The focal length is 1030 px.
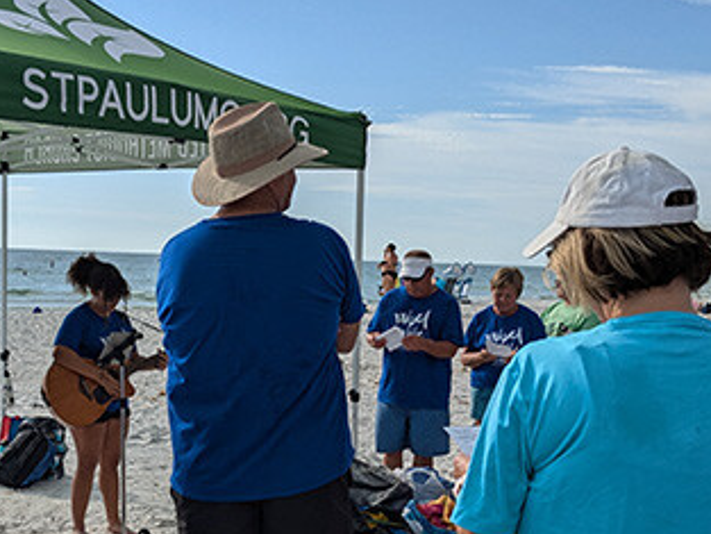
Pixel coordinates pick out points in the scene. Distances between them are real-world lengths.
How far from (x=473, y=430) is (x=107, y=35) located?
4.09m

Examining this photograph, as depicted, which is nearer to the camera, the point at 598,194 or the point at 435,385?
the point at 598,194

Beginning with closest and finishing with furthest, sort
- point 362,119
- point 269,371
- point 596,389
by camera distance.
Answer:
point 596,389 < point 269,371 < point 362,119

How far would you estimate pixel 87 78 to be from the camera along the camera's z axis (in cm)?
446

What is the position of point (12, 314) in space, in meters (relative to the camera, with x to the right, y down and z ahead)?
(-9.02, 1.23, 26.37)

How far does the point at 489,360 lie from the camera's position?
6571 millimetres

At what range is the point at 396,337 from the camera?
20.9 feet

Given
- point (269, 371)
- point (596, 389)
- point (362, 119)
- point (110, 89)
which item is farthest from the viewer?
point (362, 119)

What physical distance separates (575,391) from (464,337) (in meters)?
5.45

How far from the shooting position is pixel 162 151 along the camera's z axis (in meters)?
7.40

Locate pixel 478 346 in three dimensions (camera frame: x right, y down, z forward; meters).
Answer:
(0.79, 0.53, 6.86)

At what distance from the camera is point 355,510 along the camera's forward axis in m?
5.94

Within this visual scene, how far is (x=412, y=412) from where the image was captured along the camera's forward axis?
6611 millimetres

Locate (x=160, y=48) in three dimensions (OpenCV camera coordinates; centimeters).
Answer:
(-107, -119, 570)

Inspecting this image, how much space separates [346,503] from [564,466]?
57.6 inches

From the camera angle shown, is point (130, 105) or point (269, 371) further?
point (130, 105)

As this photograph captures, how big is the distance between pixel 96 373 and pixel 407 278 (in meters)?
2.26

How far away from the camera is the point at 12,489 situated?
673cm

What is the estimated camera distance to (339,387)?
9.38ft

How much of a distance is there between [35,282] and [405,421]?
43.8m

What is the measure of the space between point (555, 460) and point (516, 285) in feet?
17.4

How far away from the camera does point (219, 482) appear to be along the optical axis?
8.80ft
